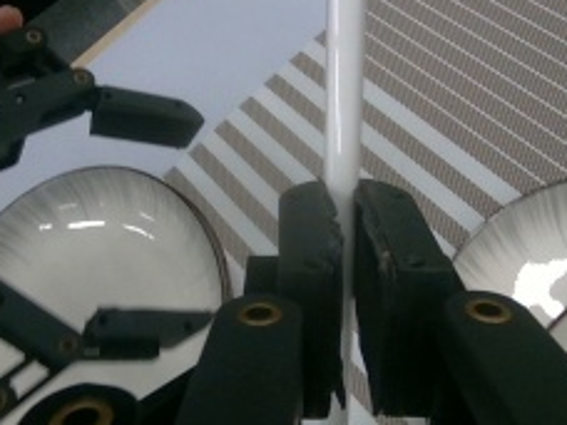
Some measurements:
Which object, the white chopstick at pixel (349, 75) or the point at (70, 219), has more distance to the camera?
The point at (70, 219) is the more distant one.

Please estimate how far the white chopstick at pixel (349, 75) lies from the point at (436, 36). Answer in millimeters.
Looks like 271 millimeters.

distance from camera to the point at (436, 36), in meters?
About 0.33 meters from the camera.

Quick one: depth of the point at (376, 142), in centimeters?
The point at (376, 142) sits about 32 centimeters away.

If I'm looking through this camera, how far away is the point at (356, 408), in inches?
The point at (356, 408) sits about 11 inches away.

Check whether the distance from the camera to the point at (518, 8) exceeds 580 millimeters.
No

